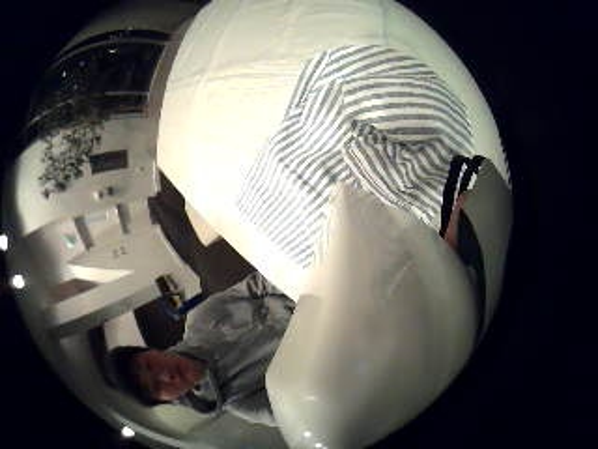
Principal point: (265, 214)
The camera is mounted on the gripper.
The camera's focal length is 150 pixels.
Q: Depth check: is pixel [212, 100] in front of pixel [327, 189] from the camera's point of view? Return a boolean.
A: false
Q: Please estimate how far pixel [210, 201] lies from pixel [133, 229]. (Unit: inches)
A: Around 135.3 inches, point to point.
Q: From the camera's point of view, is pixel [133, 229] or pixel [210, 201] farther away?
A: Farther: pixel [133, 229]
Q: Measured from the camera, is pixel [249, 100] farther than pixel [167, 247]? Return a boolean.
A: false
